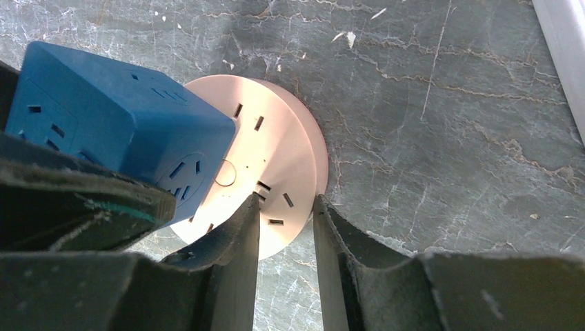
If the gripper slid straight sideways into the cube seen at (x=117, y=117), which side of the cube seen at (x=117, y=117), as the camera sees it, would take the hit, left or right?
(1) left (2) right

(2)

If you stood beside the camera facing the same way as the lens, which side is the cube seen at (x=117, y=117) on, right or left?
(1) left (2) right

(1)

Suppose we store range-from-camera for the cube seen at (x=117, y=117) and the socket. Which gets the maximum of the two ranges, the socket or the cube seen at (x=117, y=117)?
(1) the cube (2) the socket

(2)

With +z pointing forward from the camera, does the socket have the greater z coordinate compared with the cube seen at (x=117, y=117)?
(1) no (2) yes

(2)

